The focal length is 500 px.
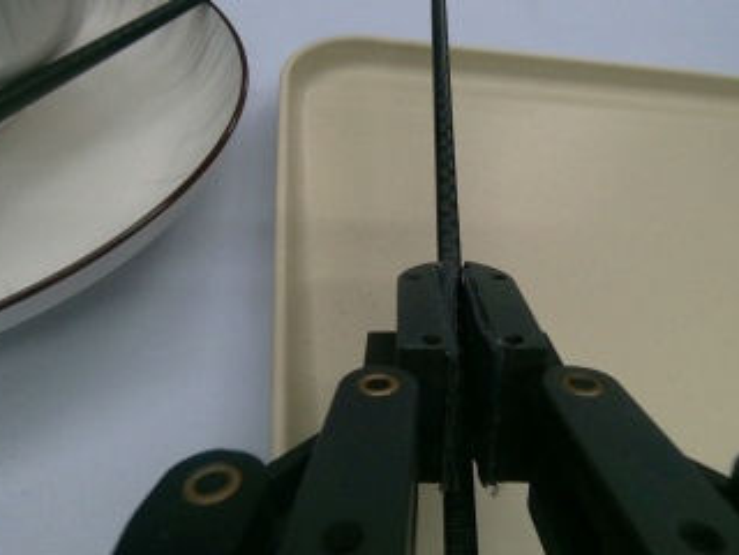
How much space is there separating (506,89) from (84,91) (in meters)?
0.16

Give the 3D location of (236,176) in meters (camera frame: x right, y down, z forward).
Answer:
(-0.042, -0.032, 0.163)

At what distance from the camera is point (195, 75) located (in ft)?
0.55

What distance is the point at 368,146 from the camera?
17.8cm

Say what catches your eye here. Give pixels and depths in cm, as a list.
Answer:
- plate (84, 186): 14.6 cm
- chopstick (444, 137): 11.9 cm

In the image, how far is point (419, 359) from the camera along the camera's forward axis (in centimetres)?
7.5

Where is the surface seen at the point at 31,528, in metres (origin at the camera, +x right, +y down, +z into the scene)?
(-0.063, 0.047, 0.097)

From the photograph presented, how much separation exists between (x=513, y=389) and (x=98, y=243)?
0.364 ft

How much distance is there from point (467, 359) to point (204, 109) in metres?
0.12

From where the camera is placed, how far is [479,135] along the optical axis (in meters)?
0.19

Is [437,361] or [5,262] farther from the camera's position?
[5,262]

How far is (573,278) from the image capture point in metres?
0.15

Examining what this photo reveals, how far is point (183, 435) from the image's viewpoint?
11.1cm

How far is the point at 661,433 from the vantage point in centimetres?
5.8

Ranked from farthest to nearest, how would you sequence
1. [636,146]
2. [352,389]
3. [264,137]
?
[636,146] > [264,137] > [352,389]

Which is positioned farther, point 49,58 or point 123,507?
point 49,58

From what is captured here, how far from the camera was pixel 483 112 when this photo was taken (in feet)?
0.66

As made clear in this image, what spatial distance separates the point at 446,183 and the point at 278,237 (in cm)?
4.6
